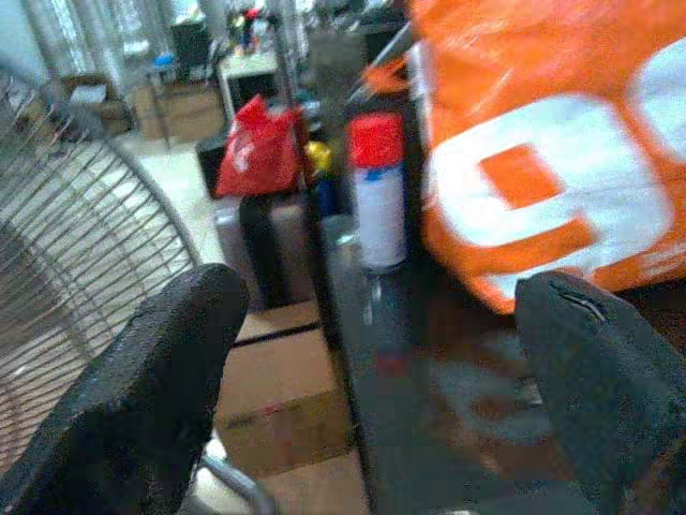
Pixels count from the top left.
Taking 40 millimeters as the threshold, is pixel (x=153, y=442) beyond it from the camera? yes
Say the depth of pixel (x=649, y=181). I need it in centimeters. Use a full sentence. From the lens, pixel (x=649, y=181) is about 37.4 centimeters away.
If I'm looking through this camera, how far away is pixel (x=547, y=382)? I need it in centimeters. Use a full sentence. The camera is separated from pixel (x=547, y=382) by 8.5 centimeters.
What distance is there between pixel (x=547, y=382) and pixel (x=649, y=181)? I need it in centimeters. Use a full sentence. A straight line from pixel (x=547, y=382) to pixel (x=649, y=181) would be 37.5 centimeters long.
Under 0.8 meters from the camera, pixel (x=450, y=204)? yes
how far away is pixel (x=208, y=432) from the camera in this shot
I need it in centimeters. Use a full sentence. Seen from the camera, pixel (x=208, y=432) lies at a depth of 7.8 centimeters.
